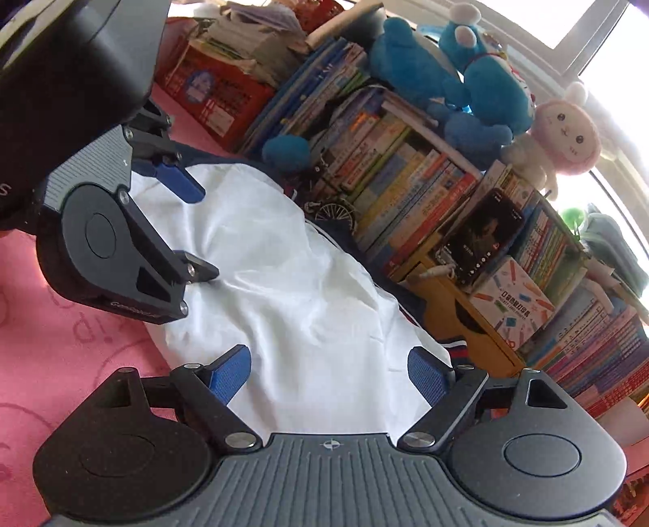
From the look of it, the surface at (341, 94) is 44.5 centimetres from the camera.
The distance between the lens and the surface at (337, 62) is 42.1 centimetres.
The distance between the lens and the surface at (471, 74) is 38.5 centimetres.
